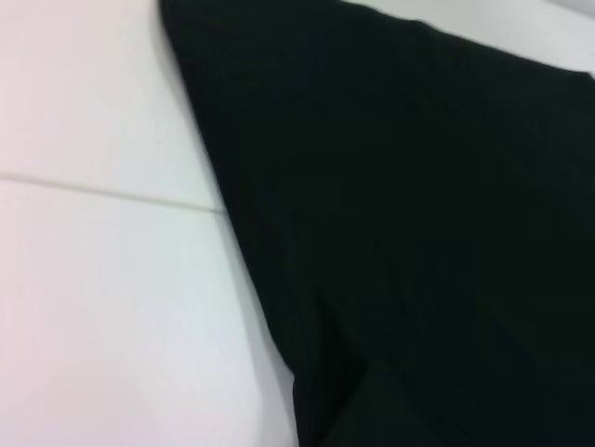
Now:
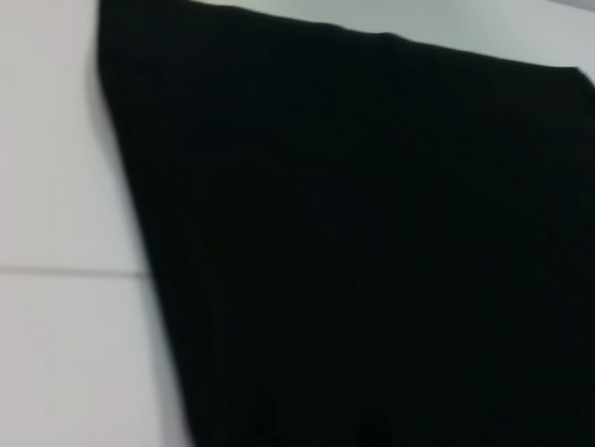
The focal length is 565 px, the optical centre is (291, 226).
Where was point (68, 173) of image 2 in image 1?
[146, 114]
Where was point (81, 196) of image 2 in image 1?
[159, 136]
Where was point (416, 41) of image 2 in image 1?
[445, 31]
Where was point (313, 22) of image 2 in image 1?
[354, 2]
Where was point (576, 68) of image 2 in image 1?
[588, 73]
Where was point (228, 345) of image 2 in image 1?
[295, 278]
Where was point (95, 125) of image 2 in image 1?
[165, 74]
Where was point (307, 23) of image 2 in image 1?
[348, 3]
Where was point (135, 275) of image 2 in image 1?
[212, 210]
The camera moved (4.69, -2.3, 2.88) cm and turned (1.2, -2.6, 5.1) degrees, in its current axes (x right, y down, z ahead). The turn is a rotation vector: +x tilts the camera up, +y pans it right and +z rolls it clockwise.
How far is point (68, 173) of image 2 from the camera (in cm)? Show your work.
In image 1: (146, 114)
Lens distortion: small
Corrected for the turn = (146, 114) rotated by (-1.2, 2.6, -5.1) degrees = (165, 139)
Shift in x = 165 - 68 = 97 px
Pixels from centre = 165 - 291 = -126 px
Depth = (focal length * move right - pixels from centre * move ahead) / shift = (565 * 4.69 - (-126) * 2.88) / 97 = (2649.85 - (-362.88)) / 97 = 3012.73 / 97 = 31.1 cm
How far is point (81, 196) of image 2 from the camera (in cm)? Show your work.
In image 1: (159, 136)
Lens distortion: small
Corrected for the turn = (159, 136) rotated by (-1.2, 2.6, -5.1) degrees = (179, 160)
Shift in x = 179 - 81 = 98 px
Pixels from centre = 179 - 291 = -112 px
Depth = (focal length * move right - pixels from centre * move ahead) / shift = (565 * 4.69 - (-112) * 2.88) / 98 = (2649.85 - (-322.56)) / 98 = 2972.41 / 98 = 30.3 cm
